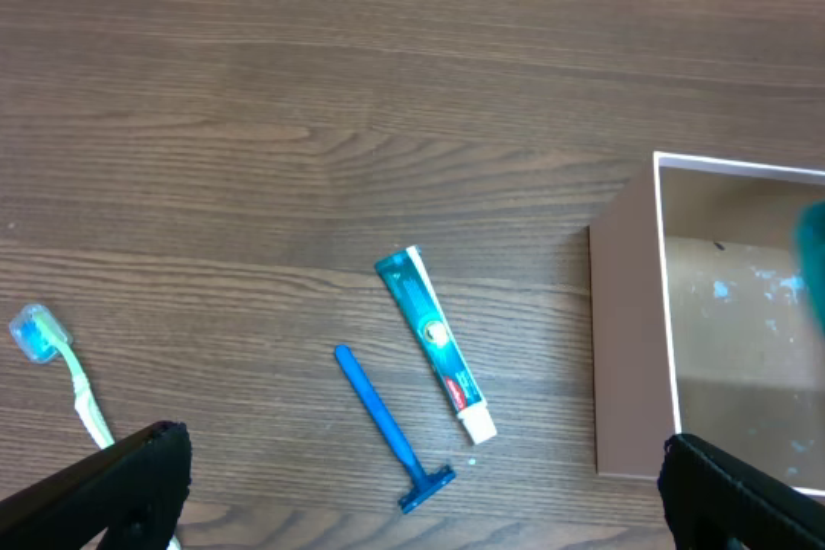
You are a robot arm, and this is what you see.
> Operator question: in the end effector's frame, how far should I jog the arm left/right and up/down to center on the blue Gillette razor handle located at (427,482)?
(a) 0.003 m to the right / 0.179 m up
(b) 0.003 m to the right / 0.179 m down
b
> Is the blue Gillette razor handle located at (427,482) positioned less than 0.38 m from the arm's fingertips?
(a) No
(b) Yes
b
